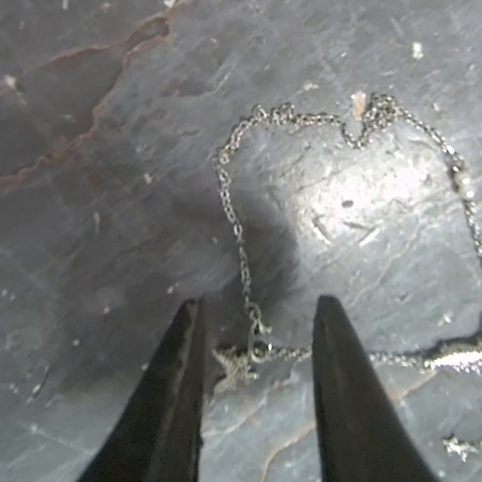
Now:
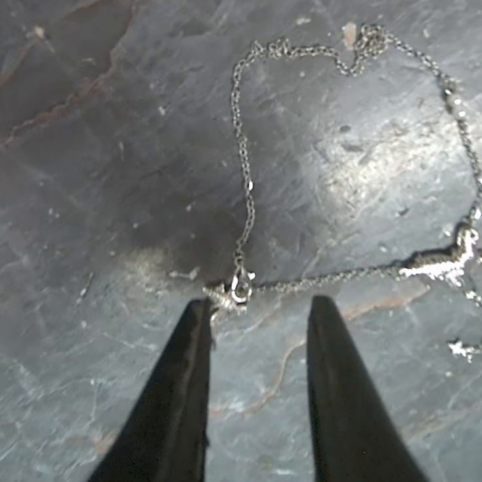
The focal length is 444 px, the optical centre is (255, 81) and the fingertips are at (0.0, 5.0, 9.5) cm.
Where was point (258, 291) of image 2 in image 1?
[243, 381]
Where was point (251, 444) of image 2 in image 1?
out of view
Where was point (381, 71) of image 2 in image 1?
[389, 145]
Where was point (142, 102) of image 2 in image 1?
[125, 168]
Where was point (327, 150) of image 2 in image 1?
[327, 228]
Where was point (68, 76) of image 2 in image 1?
[40, 135]
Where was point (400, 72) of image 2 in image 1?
[408, 147]
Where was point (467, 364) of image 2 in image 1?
[461, 463]
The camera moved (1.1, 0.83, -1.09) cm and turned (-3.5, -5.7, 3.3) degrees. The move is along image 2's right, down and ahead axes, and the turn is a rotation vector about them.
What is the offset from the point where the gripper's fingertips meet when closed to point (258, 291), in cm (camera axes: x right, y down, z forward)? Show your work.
In image 1: (243, 381)
Lens distortion: small
Corrected for the turn = (243, 381) rotated by (3.5, 5.7, -3.3) degrees = (303, 343)
Disparity in y = 343 - 291 = 52 px
Pixels from centre = 343 - 81 = 262 px
Depth = (focal length * move down - pixels from centre * move ahead) / disparity = (444 * 0.83 - 262 * (-1.09)) / 52 = (368.52 - (-285.58)) / 52 = 654.1 / 52 = 12.6 cm
Right of the camera ~ 0.1 cm
Down from the camera ~ 5.6 cm
Offset = (right, down, depth) - fingertips = (0.1, 5.6, 12.6) - (0.0, 5.0, 9.5) = (0.1, 0.6, 3.1) cm
Between the fingers? no
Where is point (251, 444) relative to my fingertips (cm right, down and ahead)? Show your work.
In image 1: out of view, so can't triangulate
Depth by eye ~ 13.0 cm
Right of the camera ~ -0.1 cm
Down from the camera ~ 10.0 cm
Offset = (right, down, depth) - fingertips = (-0.1, 10.0, 13.0) - (0.0, 5.0, 9.5) = (-0.1, 5.0, 3.5) cm
Between the fingers? no
